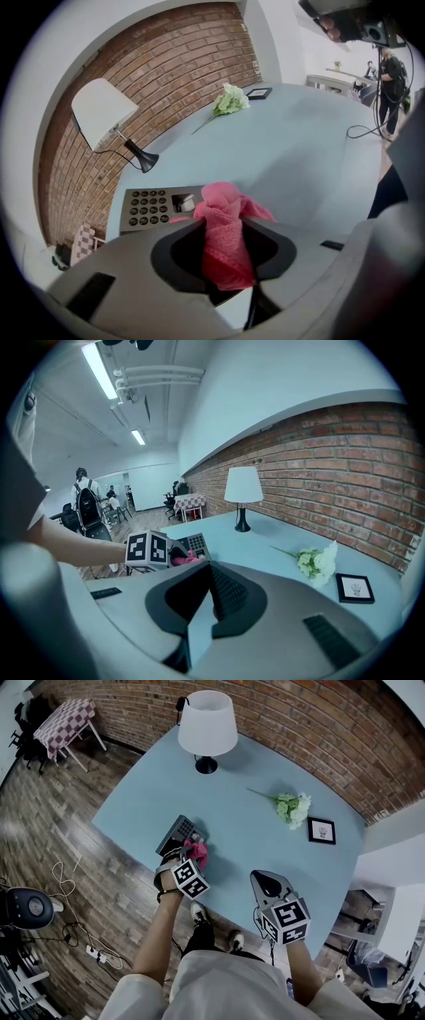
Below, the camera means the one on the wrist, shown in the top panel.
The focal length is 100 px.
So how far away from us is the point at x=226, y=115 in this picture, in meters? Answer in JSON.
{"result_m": 0.378}
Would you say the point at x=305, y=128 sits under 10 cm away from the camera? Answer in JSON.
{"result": false}
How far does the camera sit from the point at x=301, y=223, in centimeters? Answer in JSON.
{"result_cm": 10.1}
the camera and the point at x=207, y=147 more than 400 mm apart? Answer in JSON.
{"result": false}
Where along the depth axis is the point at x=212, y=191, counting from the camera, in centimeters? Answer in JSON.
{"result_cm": 11.1}
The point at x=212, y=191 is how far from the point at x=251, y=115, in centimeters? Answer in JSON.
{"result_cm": 30.7}
